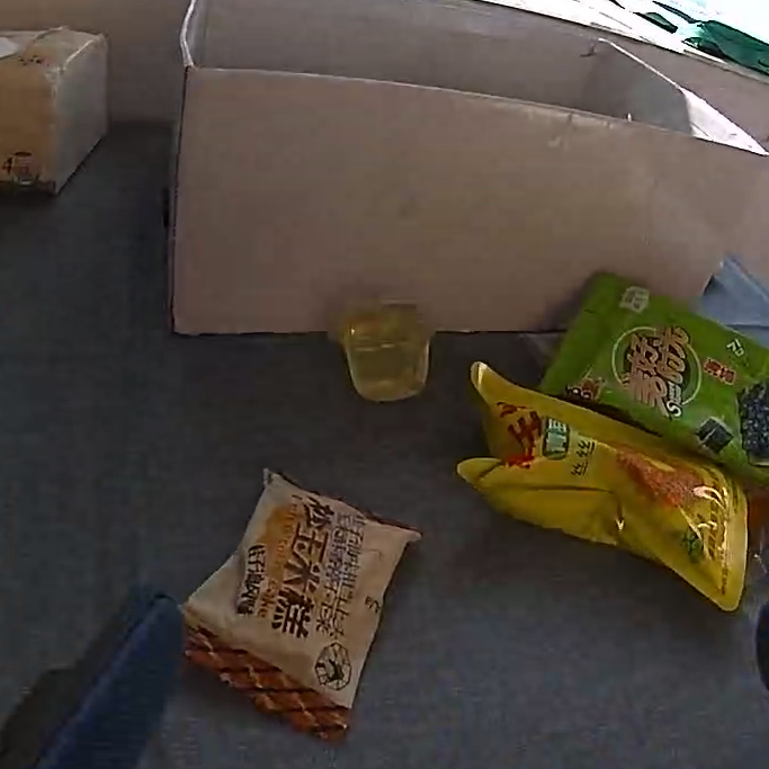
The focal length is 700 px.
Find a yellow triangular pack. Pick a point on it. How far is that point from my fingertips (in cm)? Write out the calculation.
Where the fingertips would meet: at (475, 575), depth ≈ 13.1 cm
Yellow triangular pack: at (615, 488), depth ≈ 24.5 cm
Forward = object depth − fingertip depth = 24.5 − 13.1 = 11.4 cm
Right of the fingertips ≈ 5.0 cm
Down from the fingertips ≈ -0.1 cm
Total distance = √(forward² + right² + down²) = √(11.4² + 5.0² + (-0.1)²) = 12.4 cm
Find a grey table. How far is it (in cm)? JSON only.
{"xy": [41, 426], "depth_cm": 22.4}
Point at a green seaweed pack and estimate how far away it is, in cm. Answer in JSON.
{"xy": [699, 392], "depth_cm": 29.7}
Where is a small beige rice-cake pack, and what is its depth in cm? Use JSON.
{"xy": [300, 606], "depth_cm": 18.9}
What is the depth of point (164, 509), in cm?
21.7
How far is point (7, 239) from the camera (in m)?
0.297
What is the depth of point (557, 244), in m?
0.320
